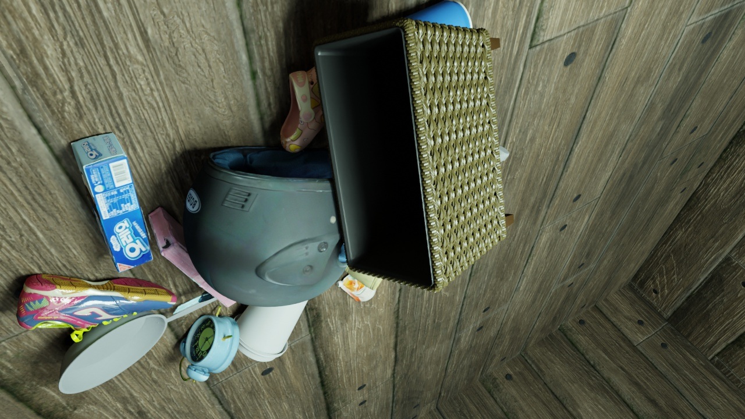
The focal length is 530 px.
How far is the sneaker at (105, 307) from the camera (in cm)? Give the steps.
Edge pixels: (19, 296), (176, 302)
True size across the view ≈ 25.8 cm
Size in the image = √((176 - 19)² + (302 - 296)²) = 157 px
Depth = focal length × true size / size in the image = 530 × 25.8 / 157 = 87.1 cm
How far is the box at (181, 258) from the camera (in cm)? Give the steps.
Edge pixels: (156, 208), (227, 307)
True size across the view ≈ 20.9 cm
Size in the image = √((227 - 156)² + (307 - 208)²) = 122 px
Depth = focal length × true size / size in the image = 530 × 20.9 / 122 = 90.8 cm
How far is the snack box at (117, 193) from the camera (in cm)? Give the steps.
Edge pixels: (93, 135), (140, 265)
True size across the view ≈ 20.0 cm
Size in the image = √((140 - 93)² + (265 - 135)²) = 138 px
Depth = focal length × true size / size in the image = 530 × 20.0 / 138 = 76.8 cm
